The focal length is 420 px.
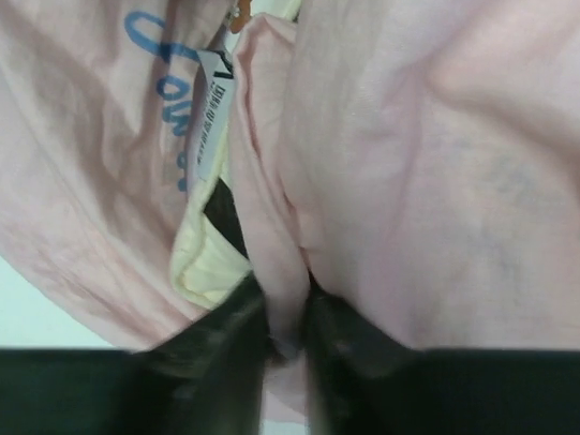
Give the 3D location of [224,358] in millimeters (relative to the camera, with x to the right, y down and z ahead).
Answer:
(-11, 24, 72)

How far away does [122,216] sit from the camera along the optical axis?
184mm

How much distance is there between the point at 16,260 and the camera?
235mm

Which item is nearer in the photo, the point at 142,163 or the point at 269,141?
the point at 269,141

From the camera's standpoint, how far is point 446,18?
0.355ft

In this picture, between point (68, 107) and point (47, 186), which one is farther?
point (47, 186)

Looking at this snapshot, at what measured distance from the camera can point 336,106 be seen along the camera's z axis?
0.359ft

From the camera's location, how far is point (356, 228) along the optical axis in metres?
0.112

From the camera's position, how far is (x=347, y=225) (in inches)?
4.41

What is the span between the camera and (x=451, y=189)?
0.131 meters

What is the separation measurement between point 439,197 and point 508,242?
2.8 centimetres

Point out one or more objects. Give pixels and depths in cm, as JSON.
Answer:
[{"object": "pillow", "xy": [202, 279], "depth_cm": 15.4}, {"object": "pillowcase", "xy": [467, 166], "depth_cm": 13.1}]

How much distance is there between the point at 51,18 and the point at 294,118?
109 mm

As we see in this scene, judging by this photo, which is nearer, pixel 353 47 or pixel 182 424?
pixel 182 424

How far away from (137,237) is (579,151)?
0.168m

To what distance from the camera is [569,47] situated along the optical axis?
0.384ft

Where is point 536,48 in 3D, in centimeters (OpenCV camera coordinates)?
(6.9, -4.8, 11.8)

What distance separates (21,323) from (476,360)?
0.902 ft
